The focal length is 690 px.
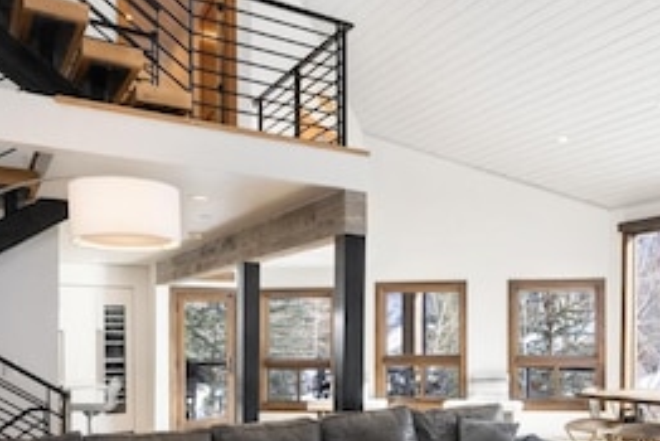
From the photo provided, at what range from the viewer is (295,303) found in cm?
895

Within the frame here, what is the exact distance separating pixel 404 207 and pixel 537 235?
5.31 ft

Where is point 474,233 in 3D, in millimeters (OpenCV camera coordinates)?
(1728, 154, 8105)

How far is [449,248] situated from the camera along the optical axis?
808 cm

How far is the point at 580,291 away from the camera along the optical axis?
25.9 ft

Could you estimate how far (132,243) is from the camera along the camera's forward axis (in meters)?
3.64

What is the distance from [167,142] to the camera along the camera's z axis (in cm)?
449

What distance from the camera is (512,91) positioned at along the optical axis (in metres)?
6.39

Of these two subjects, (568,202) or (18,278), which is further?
(568,202)

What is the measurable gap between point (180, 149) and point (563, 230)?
5.07 meters

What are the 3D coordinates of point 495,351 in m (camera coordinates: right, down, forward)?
(1.95, 1.54, 7.88)

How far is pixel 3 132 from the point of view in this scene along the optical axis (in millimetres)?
4130

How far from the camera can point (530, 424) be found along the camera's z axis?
302 inches

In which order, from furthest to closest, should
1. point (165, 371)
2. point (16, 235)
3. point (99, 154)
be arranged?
point (165, 371), point (16, 235), point (99, 154)

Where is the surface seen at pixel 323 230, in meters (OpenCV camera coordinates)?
(-0.01, 0.10, 5.27)

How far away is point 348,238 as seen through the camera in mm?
5025

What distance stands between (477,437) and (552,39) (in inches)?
126

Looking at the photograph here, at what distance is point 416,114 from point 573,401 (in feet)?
12.1

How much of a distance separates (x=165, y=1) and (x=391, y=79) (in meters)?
2.15

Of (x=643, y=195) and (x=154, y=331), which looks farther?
(x=154, y=331)

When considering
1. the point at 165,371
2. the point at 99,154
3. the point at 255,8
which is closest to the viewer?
the point at 99,154

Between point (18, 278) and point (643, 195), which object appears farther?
point (643, 195)

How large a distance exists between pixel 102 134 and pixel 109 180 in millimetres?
926
